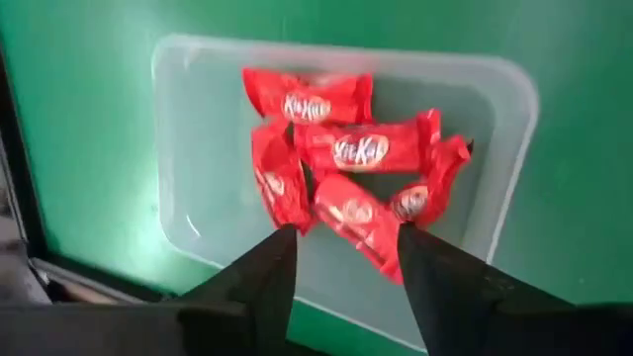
Could you estimate how far the red candy bars at column 342, row 178 is from the fingertips of the gripper? Answer in mm. A rough figure will do.
=> 78
